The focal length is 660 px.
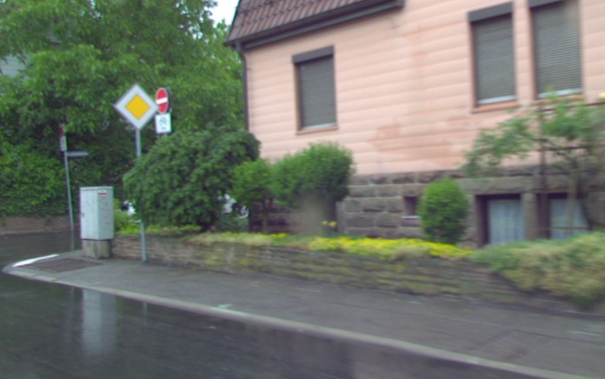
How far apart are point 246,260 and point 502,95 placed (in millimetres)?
4517

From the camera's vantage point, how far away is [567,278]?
6309 mm

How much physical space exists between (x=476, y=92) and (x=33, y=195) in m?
15.6

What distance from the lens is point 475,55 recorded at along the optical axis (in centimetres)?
948

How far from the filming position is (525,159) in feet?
25.4

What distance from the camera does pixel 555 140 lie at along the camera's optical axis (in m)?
6.93

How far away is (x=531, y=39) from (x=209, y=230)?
6602 millimetres

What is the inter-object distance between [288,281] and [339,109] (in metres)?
3.52

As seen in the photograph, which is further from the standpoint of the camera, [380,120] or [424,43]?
[380,120]

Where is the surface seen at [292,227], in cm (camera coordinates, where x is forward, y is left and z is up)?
(1261, 16, -70)

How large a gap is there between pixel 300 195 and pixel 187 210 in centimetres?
205

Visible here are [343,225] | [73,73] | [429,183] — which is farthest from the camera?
[73,73]

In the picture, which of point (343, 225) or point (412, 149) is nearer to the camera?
point (412, 149)

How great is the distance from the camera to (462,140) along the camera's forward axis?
9.66 m

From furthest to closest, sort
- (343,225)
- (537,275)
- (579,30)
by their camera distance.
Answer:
(343,225)
(579,30)
(537,275)

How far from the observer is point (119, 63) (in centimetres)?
2055

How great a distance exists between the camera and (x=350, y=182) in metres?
9.99

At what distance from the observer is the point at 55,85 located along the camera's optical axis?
1944cm

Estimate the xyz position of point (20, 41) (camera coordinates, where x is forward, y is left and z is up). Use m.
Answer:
(21.03, 8.50, 4.36)

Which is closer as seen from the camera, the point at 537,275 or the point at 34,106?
the point at 537,275

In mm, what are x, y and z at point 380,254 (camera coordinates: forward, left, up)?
(8238, -1002, -792)

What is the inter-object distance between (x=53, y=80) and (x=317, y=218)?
11.0m

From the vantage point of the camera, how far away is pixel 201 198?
11.0 metres
